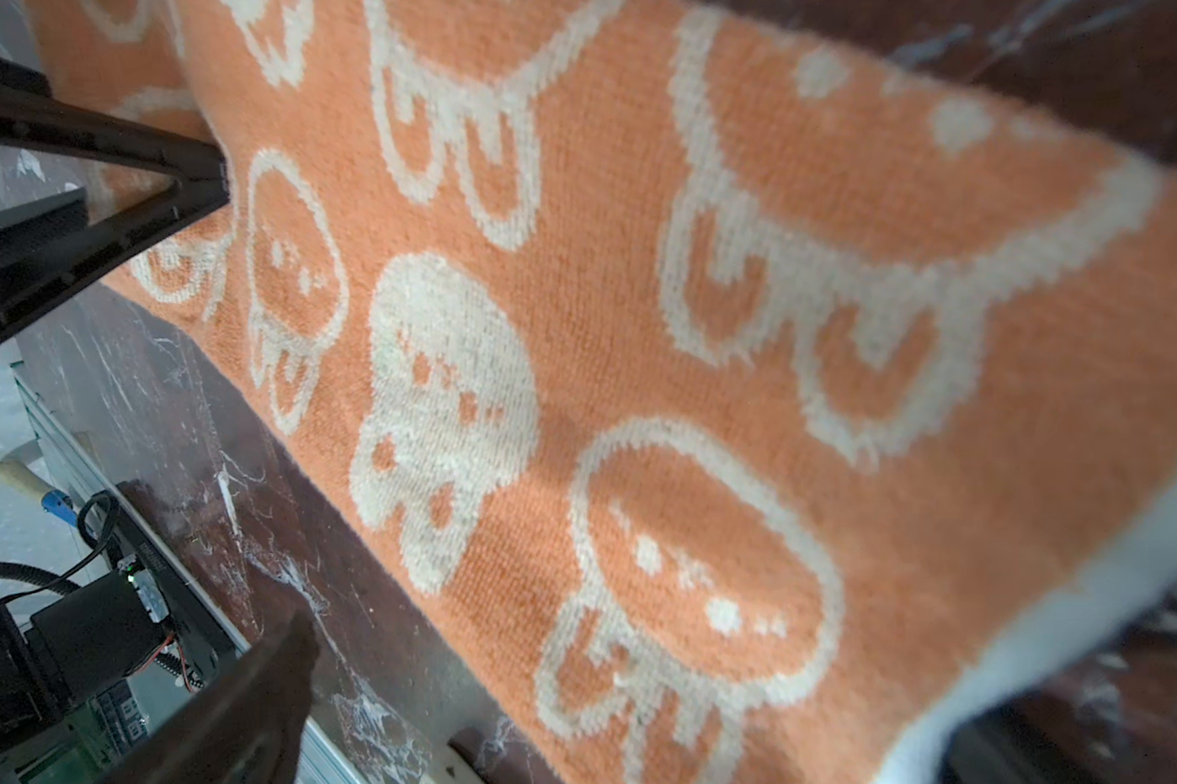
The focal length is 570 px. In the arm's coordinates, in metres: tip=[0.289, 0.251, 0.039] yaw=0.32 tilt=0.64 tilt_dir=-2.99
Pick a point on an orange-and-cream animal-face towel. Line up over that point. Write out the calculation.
Orange-and-cream animal-face towel: pixel (774, 375)
Where the gripper would land: (635, 581)
Error right in the picture: about 0.020 m
Error up in the picture: about 0.045 m
Picture right, in the arm's axes = (cos(yaw), sin(yaw)) = (cos(0.32), sin(0.32)) = (0.949, 0.315)
Picture up, in the arm's axes = (-sin(yaw), cos(yaw)) = (-0.315, 0.949)
Move = error right * picture right + error up * picture up = 0.020 * (0.949, 0.315) + 0.045 * (-0.315, 0.949) = (0.005, 0.049) m
Goal = tip + move = (0.289, 0.251) + (0.005, 0.049) = (0.294, 0.300) m
Distance to move = sqrt(0.005^2 + 0.049^2) = 0.049 m
Lined up before moving (within 0.02 m)? 0.049 >= 0.02, so no
